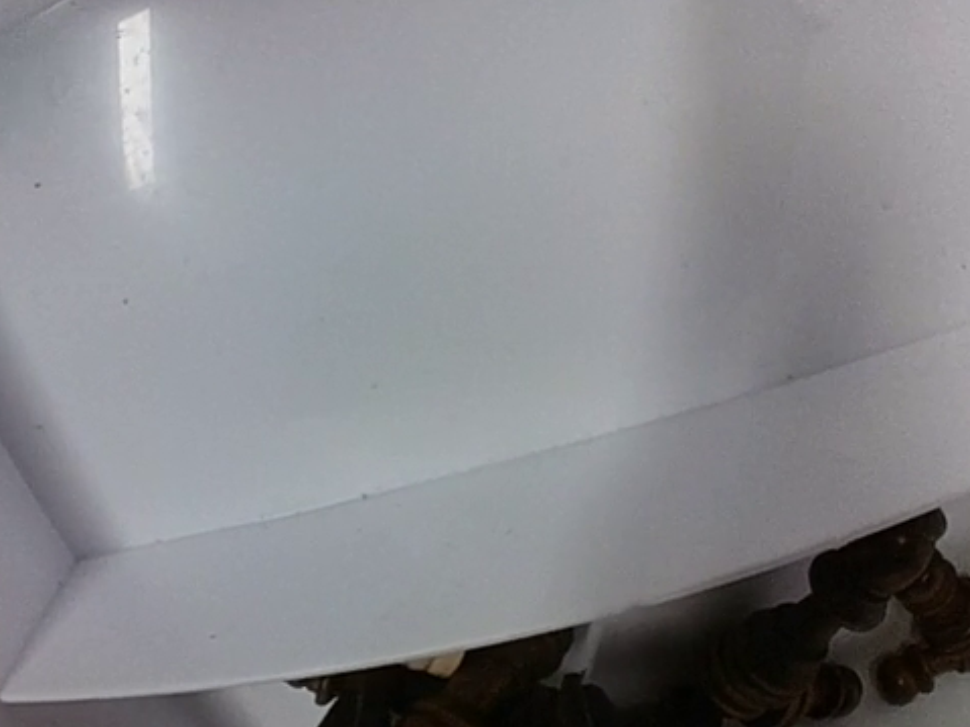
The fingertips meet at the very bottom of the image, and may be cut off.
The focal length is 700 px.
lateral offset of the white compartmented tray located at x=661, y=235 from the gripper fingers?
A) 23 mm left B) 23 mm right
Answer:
B)
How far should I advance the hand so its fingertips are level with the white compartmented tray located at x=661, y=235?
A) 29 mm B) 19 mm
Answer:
B)
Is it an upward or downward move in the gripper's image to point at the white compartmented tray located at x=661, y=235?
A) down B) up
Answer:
B)
